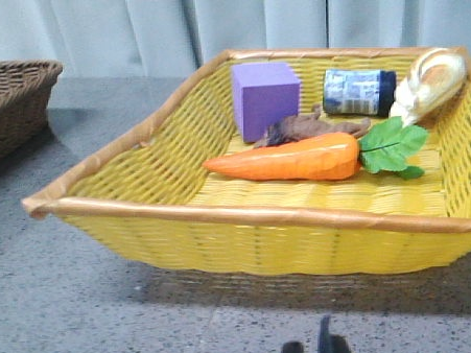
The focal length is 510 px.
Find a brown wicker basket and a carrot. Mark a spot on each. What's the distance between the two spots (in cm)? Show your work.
Brown wicker basket: at (18, 94), depth ~ 53.1 cm
Carrot: at (326, 157), depth ~ 43.6 cm
Gap across the image ~ 32.1 cm
Depth gap = 53.1 - 43.6 = 9.5 cm
Straight-line distance = sqrt(gap across the image**2 + depth gap**2) = sqrt(32.1**2 + 9.5**2) = 33.5 cm
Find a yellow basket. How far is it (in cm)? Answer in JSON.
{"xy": [208, 234], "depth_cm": 29.5}
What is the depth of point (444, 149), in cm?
48.6
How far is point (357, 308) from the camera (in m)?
0.327
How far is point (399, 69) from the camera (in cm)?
58.7
